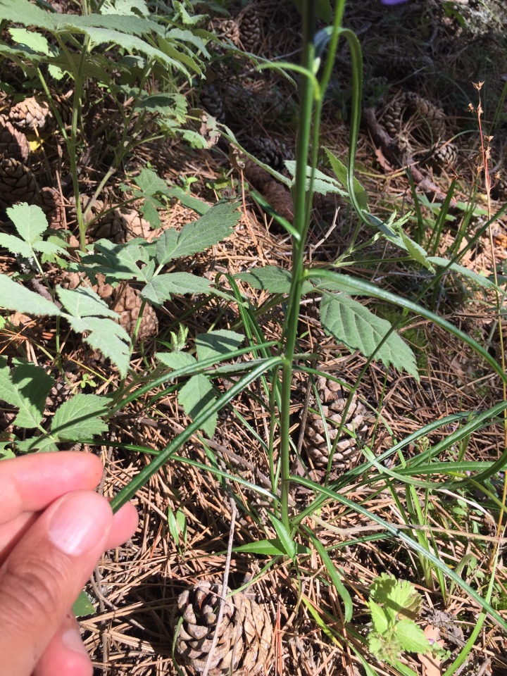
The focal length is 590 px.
Of the broad serrated leaf at 365,332 and the pine cone at 332,425, the camera is closer to the broad serrated leaf.
Seen from the camera, the spot at 41,147 lies at a depth of 51.5 centimeters.
The distance between the lens and the spot at 430,409 is 49.3 centimeters.
The z-distance from the camera to the spot at 135,558 is 37.4 centimeters.
As the crow flies, the spot at 135,558 to the broad serrated leaf at 365,332 is 20.4 centimeters.
The distance from the camera to the spot at 5,380 is 33.9 centimeters.
